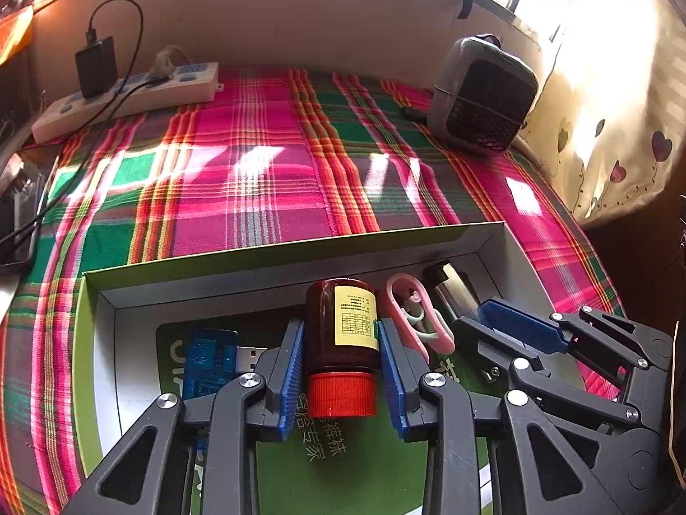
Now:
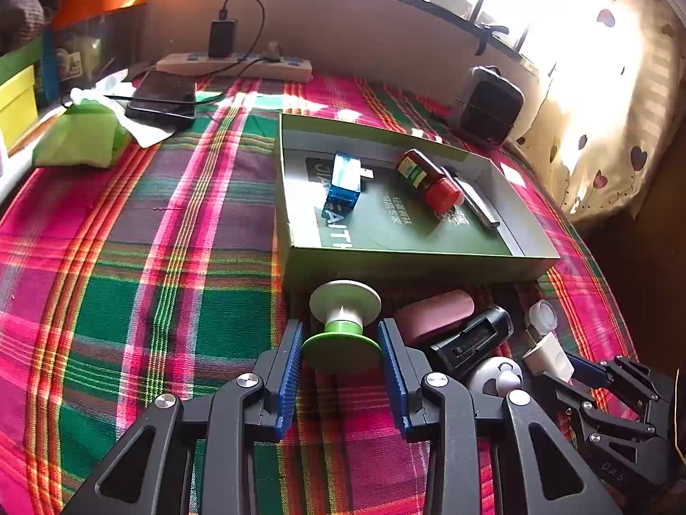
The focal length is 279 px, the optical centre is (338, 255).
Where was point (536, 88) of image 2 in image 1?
[538, 58]
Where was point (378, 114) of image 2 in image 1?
[314, 139]
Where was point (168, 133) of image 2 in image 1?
[11, 294]
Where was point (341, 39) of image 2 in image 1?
[265, 22]
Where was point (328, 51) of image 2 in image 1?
[249, 41]
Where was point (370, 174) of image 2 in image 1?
hidden
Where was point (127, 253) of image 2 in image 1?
out of view
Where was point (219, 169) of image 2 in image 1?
[57, 375]
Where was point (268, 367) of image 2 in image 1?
on the gripper
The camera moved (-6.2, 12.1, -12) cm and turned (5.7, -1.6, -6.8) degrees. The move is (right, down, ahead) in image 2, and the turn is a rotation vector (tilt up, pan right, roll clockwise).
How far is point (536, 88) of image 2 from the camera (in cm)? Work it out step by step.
Same point in image 1: (538, 58)
Lens distortion: too large to triangulate
Depth by eye ≈ 47.2 cm
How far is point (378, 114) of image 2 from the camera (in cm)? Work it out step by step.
Same point in image 1: (314, 139)
Lens distortion: too large to triangulate
Depth by eye ≈ 36.0 cm
